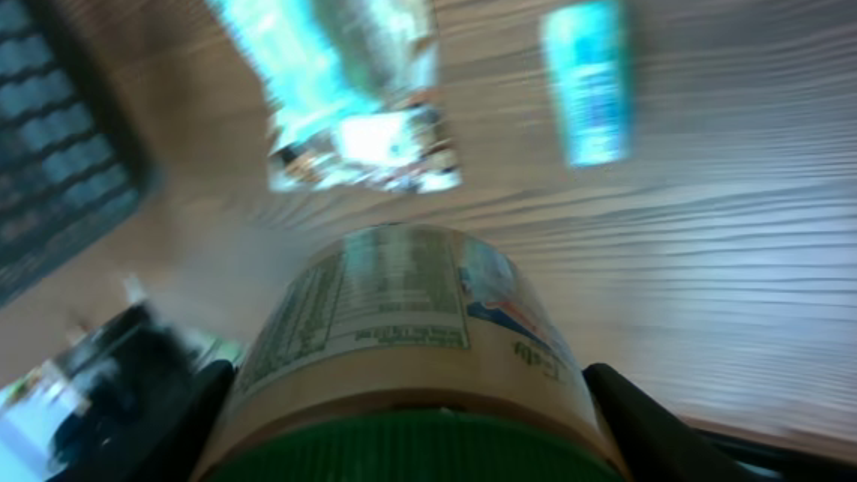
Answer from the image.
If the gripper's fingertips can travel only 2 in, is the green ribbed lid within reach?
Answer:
yes
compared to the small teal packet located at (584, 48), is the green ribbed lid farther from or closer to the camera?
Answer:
closer
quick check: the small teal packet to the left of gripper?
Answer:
no
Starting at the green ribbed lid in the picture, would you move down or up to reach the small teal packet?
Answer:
up
